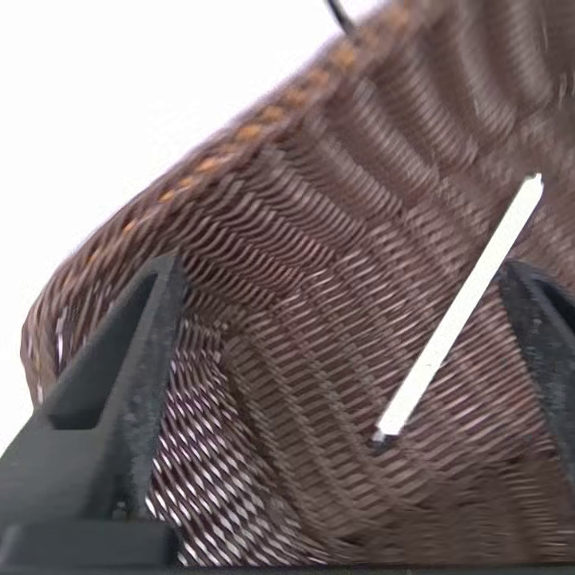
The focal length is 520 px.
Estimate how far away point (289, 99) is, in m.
0.184
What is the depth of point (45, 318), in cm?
21.4
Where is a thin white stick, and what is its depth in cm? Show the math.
Pixel: (461, 307)
Edge pixels: (377, 446), (541, 178)
Apparent size = sqrt((541 - 377)**2 + (446 - 178)**2) = 314 px
Actual size ~ 14.8 cm
Distance = focal length * actual size / apparent size = 520 * 14.8 / 314 = 24.5 cm
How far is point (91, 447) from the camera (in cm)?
7.2
